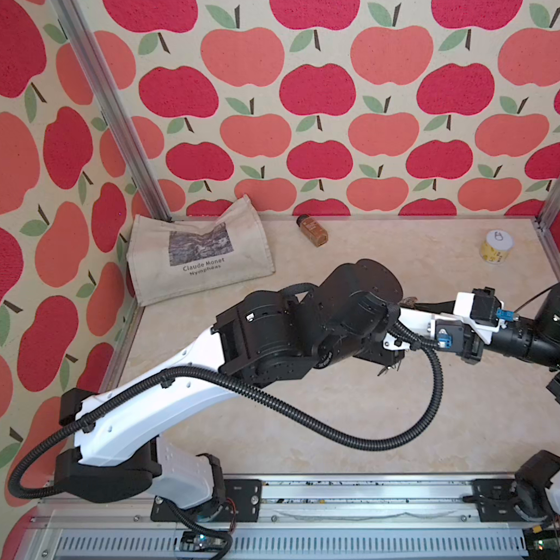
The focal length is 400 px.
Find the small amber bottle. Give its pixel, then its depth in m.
(311, 228), 1.160 m
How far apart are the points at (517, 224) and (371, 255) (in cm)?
46.9
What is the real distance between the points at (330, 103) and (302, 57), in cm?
13.0
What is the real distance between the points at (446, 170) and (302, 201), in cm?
43.9
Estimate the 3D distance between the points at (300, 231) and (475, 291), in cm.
72.8
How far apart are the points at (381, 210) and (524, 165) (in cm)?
43.0
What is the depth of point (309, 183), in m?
1.192
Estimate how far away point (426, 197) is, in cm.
123.0
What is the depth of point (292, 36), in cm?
89.5
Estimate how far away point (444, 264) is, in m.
1.133
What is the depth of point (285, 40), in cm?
89.7
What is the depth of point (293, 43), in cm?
90.5
